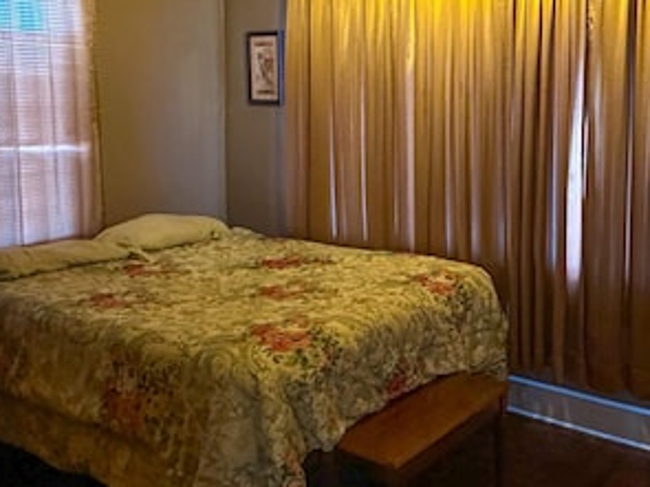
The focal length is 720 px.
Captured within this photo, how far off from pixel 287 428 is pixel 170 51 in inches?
106

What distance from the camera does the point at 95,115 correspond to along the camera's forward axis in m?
3.85

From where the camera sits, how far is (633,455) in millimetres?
2916

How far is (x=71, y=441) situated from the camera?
2.69 m

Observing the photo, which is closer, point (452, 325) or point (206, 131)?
point (452, 325)

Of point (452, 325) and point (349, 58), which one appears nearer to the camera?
point (452, 325)

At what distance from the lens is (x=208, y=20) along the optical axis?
4.32 meters

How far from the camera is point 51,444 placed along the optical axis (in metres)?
2.78

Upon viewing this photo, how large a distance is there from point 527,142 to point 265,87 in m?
1.80

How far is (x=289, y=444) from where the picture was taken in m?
2.16

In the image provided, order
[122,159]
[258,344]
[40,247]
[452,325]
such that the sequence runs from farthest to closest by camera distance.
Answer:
[122,159] > [40,247] > [452,325] > [258,344]

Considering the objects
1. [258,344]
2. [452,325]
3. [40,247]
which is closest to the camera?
[258,344]

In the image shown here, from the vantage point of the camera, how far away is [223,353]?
2.19 meters

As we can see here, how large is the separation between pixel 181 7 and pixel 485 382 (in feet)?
9.09

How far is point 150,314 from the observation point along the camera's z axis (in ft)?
8.65

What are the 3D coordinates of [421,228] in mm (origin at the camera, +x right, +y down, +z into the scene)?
(476, -77, 3470)

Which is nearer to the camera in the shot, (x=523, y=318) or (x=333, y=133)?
(x=523, y=318)

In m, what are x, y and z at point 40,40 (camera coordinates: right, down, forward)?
(-1.30, -0.97, 3.62)

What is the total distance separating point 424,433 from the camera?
232 centimetres

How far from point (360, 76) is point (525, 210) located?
114 centimetres

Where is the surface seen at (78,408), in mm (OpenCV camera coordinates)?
(-762, 515, 2574)

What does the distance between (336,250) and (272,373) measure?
56.5 inches

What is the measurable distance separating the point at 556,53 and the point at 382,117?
3.26 feet
